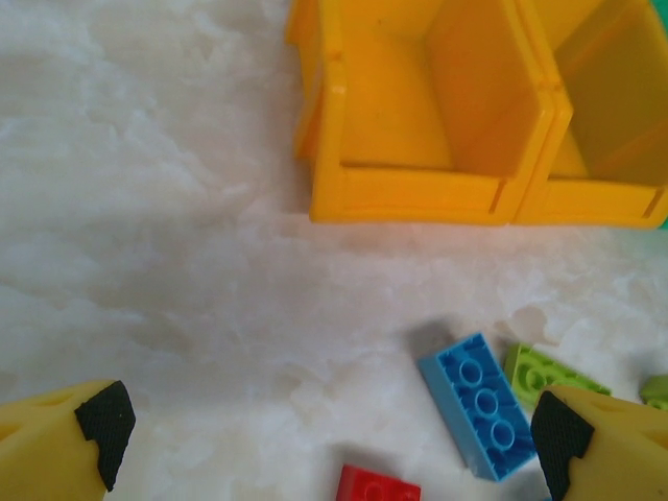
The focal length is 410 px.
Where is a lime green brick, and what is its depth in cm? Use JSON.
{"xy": [529, 370], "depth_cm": 22.6}
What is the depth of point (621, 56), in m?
0.281
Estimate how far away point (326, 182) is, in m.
0.194
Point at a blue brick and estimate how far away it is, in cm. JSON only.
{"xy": [470, 388], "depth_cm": 20.6}
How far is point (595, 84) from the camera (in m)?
0.301
